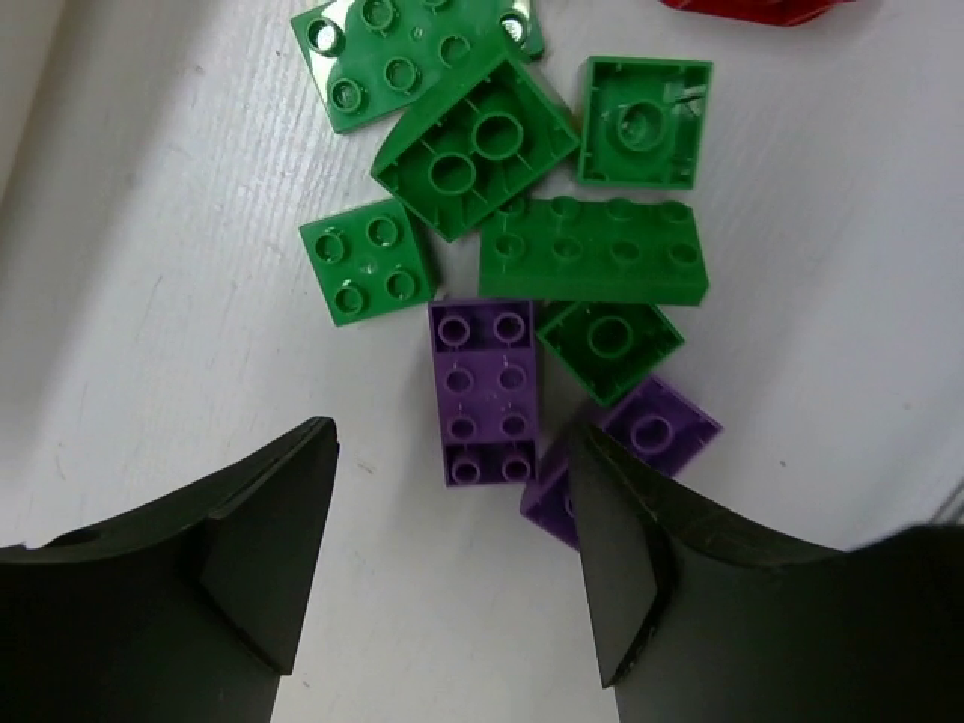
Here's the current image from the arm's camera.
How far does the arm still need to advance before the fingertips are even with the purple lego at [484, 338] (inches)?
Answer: 1.6
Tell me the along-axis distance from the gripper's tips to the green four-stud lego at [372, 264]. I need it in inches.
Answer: 2.0
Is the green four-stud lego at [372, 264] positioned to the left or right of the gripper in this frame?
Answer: left
